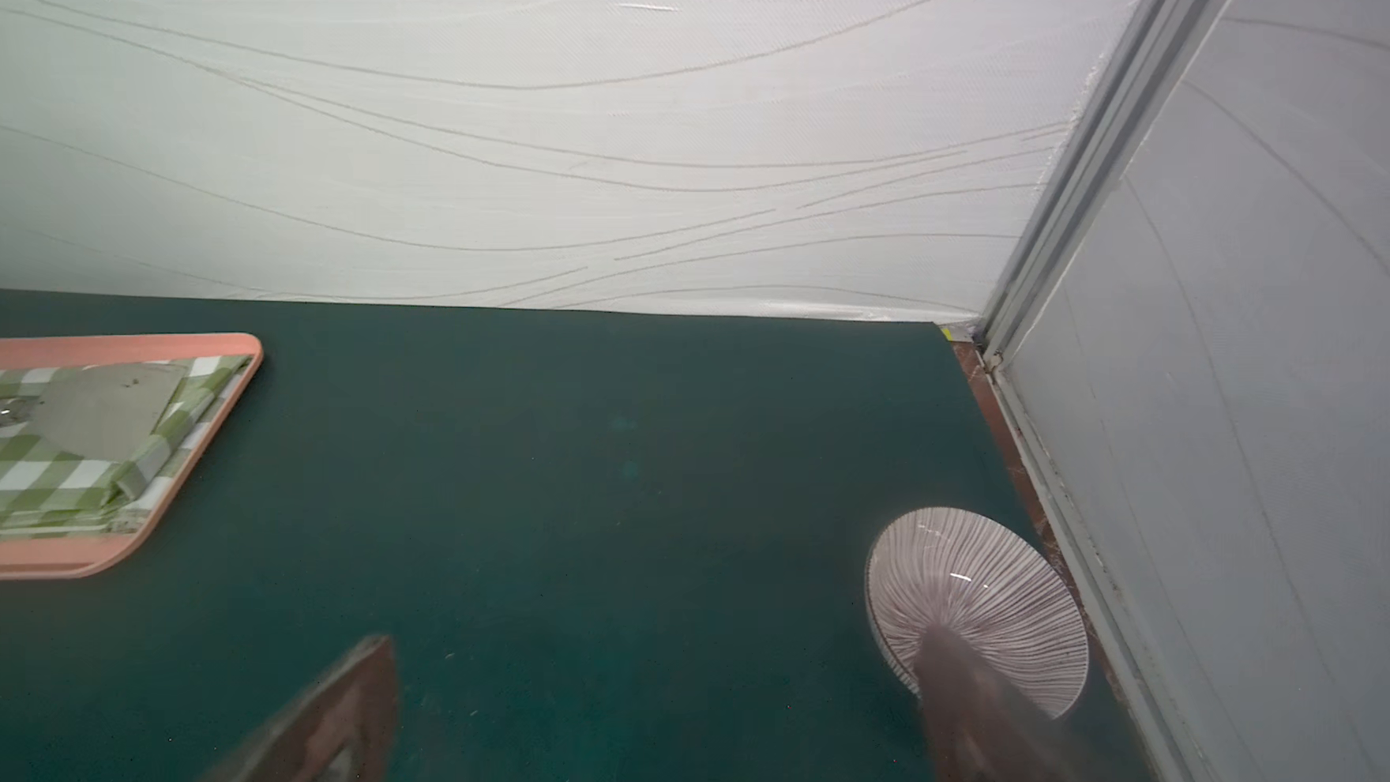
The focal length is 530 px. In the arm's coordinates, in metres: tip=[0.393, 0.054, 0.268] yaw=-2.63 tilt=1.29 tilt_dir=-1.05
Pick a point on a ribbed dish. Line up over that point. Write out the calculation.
Ribbed dish: pixel (973, 582)
Spot straight below the gripper: below the picture
Gap right in the picture ≈ 0.208 m
Gap up in the picture ≈ 0.130 m
Picture right, in the arm's axes = (cos(yaw), sin(yaw)) = (cos(-2.63), sin(-2.63)) = (-0.872, -0.490)
Picture up, in the arm's axes = (-sin(yaw), cos(yaw)) = (0.490, -0.872)
Move = gap right × picture right + gap up × picture up = 0.208 × (-0.872, -0.490) + 0.130 × (0.490, -0.872) = (-0.118, -0.215) m
New position = tip + move = (0.393, 0.054) + (-0.118, -0.215) = (0.275, -0.161) m
Distance to move = √((-0.118)² + (-0.215)²) = 0.245 m
Lined up before the move (within 0.02 m)? 0.245 ≥ 0.02, so no
